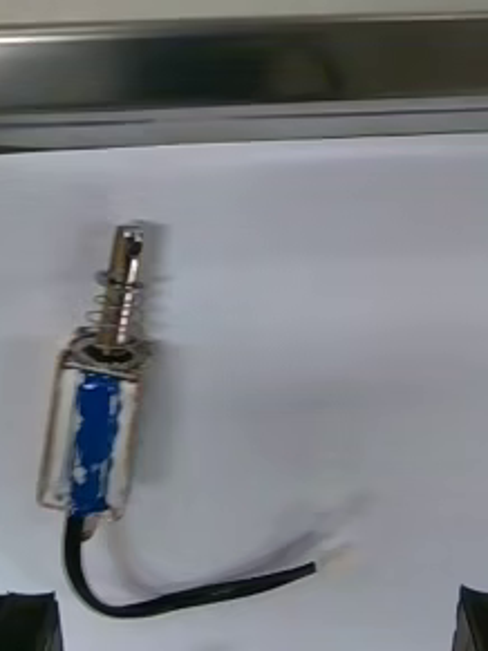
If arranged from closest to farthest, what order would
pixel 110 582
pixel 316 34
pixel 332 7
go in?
1. pixel 316 34
2. pixel 332 7
3. pixel 110 582

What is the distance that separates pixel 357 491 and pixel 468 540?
28 mm

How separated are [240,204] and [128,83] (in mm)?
42

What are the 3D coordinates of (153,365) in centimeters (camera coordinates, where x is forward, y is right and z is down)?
(16.7, -1.7, 0.7)

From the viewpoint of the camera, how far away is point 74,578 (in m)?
0.173

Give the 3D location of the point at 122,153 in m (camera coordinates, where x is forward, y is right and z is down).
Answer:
(0.151, -0.021, -0.030)

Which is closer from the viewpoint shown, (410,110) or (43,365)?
(410,110)

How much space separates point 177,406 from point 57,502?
1.09 inches

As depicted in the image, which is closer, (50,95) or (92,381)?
(50,95)

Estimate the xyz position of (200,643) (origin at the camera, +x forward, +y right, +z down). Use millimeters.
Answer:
(194, -9, 65)

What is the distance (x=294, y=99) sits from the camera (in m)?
0.121

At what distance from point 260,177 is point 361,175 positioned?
1.8cm

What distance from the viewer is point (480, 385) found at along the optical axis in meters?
0.177

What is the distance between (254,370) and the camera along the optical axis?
170 mm

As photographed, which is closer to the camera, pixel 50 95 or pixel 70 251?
pixel 50 95

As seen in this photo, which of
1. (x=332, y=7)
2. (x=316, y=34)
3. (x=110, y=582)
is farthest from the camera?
(x=110, y=582)

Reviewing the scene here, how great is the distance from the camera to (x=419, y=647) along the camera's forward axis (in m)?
0.201

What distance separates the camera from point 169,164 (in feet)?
0.501

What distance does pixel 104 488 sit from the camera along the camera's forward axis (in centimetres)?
16.1

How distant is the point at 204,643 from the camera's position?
0.636ft

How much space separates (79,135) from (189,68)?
37mm

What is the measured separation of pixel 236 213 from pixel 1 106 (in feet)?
0.166

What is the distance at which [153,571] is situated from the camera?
7.31 inches
